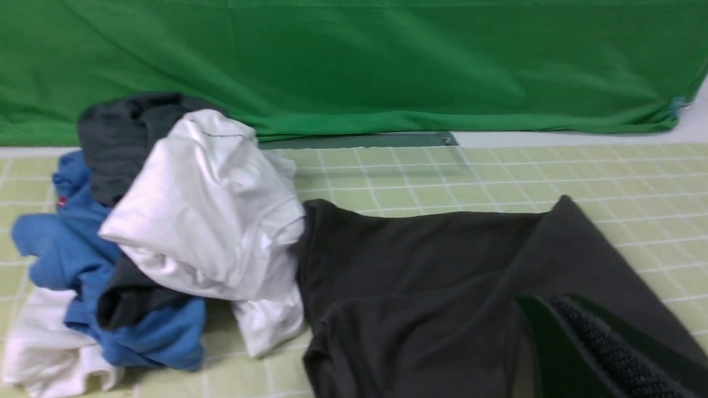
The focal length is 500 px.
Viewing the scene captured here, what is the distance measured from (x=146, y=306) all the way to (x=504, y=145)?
0.521 metres

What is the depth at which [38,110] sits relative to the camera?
22.56 inches

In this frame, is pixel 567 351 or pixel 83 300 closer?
pixel 567 351

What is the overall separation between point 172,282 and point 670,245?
0.541m

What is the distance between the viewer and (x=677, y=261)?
55.8cm

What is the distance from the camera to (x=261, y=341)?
0.386 meters

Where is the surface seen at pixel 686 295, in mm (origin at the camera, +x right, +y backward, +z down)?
(342, -518, 93)

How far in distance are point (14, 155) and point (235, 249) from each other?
315 millimetres

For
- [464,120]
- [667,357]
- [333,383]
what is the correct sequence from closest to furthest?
[667,357] → [333,383] → [464,120]

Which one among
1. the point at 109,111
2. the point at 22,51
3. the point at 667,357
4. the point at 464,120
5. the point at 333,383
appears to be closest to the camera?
the point at 667,357

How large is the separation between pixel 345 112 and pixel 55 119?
34.5 cm

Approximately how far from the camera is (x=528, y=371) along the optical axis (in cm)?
10.1

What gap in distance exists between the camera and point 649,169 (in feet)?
2.322

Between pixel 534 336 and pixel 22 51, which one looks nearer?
pixel 534 336

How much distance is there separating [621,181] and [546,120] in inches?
5.47

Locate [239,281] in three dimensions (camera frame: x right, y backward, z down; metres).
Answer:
(-0.091, -0.388, 0.059)

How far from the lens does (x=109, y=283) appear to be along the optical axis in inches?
13.05

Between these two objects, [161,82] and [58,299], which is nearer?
[58,299]

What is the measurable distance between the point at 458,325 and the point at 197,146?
25.2 cm

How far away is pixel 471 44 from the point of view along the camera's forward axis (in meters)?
0.646

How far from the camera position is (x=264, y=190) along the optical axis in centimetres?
42.9

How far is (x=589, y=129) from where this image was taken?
30.01 inches

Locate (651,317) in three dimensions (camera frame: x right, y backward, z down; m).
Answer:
(0.261, -0.444, 0.099)
